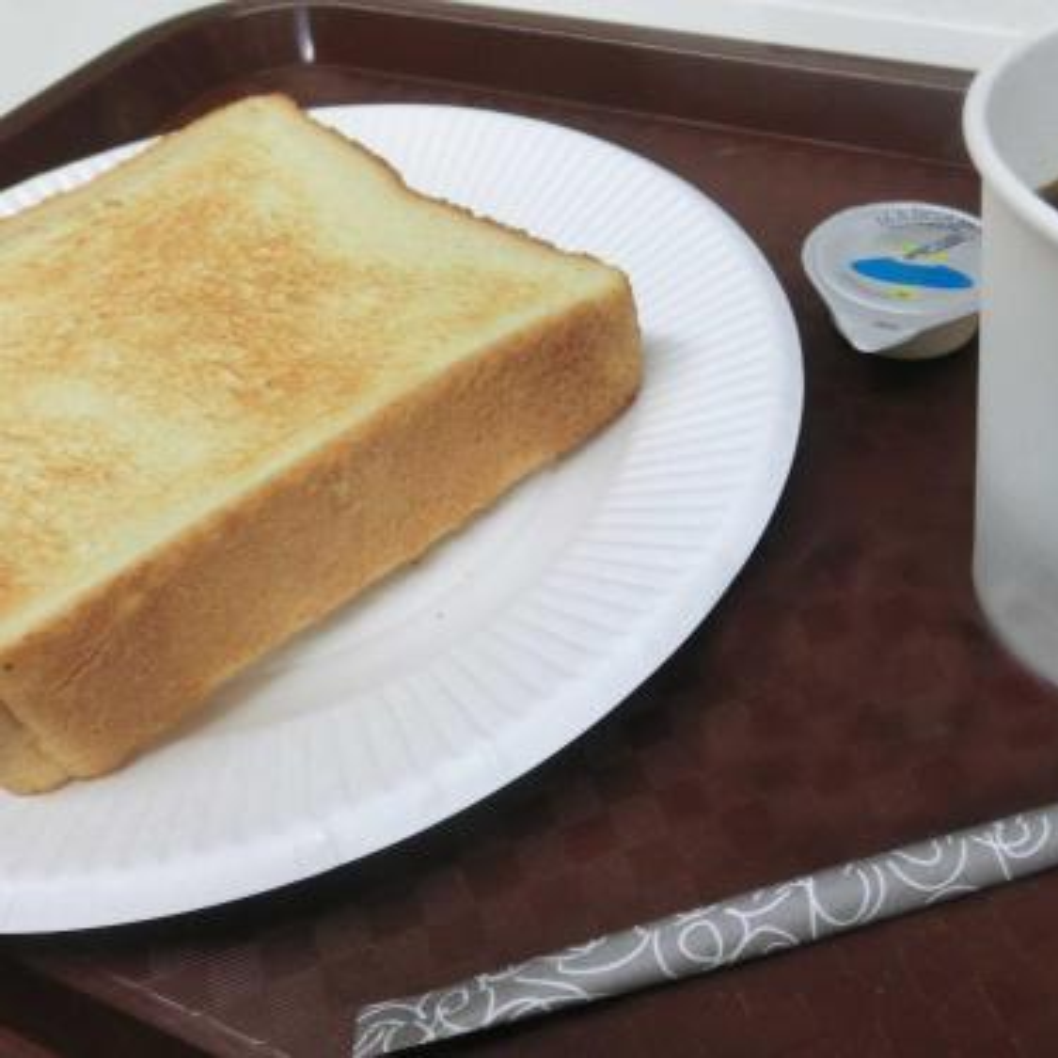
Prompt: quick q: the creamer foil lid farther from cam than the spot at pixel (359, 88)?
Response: no

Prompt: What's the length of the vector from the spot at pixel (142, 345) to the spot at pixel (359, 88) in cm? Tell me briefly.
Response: Best guess: 14 cm.

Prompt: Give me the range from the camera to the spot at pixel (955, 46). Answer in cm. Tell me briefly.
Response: The depth is 41 cm.

